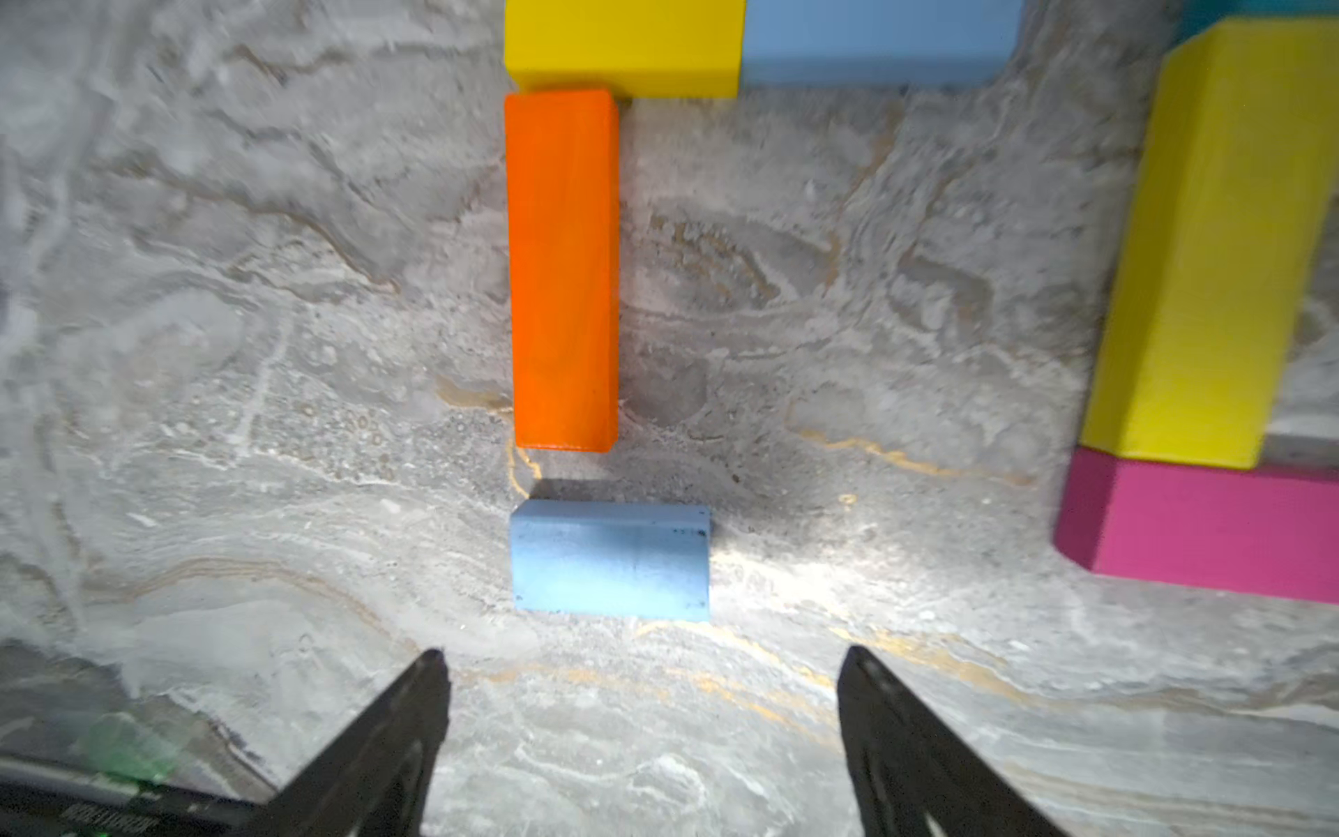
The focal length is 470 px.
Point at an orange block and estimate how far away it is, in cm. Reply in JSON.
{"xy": [560, 126], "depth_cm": 12.6}
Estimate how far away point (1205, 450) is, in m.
0.11
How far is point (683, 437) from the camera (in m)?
0.15
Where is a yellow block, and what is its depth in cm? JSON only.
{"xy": [634, 47], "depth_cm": 11.8}
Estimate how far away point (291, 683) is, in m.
0.19
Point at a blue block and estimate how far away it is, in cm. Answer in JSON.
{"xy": [602, 559], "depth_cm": 14.1}
